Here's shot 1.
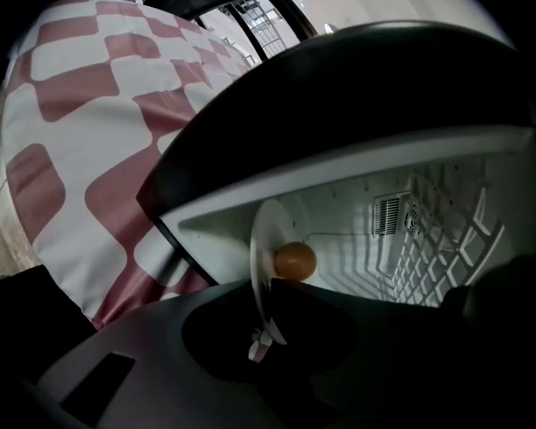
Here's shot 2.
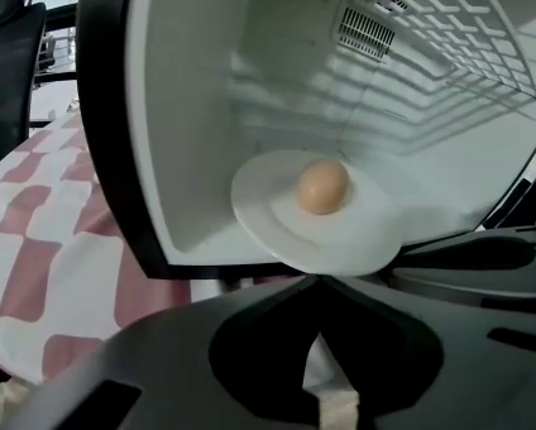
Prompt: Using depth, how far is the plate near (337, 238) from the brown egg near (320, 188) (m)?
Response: Around 0.040 meters, point to point.

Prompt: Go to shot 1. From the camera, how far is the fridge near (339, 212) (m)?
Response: Its depth is about 0.241 meters.

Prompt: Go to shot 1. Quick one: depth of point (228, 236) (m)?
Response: 0.101 meters.

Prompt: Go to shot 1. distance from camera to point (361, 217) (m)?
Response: Estimated at 0.231 meters.

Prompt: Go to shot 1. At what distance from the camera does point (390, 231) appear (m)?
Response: Estimated at 0.220 meters.

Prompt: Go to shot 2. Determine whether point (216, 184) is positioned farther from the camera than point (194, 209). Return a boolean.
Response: True

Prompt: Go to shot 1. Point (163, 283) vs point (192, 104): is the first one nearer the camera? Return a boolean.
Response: True

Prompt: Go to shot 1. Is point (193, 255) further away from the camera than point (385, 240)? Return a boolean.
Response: False

